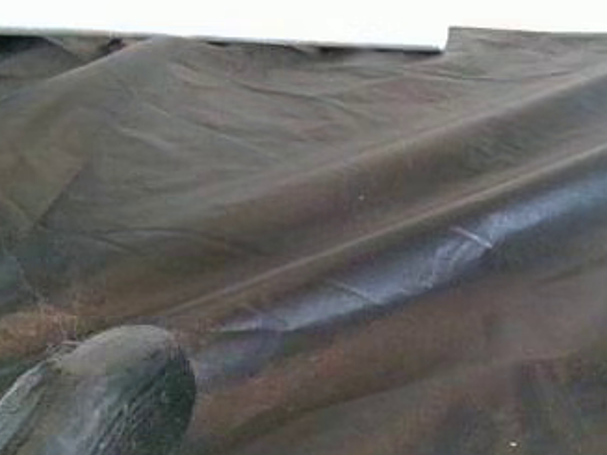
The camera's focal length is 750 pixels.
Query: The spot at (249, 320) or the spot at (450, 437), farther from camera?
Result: The spot at (249, 320) is further away.
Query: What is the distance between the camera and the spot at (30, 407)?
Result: Depth: 7.2cm.
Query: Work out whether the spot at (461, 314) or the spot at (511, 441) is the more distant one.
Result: The spot at (461, 314), by depth.
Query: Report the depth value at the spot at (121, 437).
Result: 7.6cm or so.
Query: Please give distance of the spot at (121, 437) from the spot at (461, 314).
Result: roughly 17.6cm
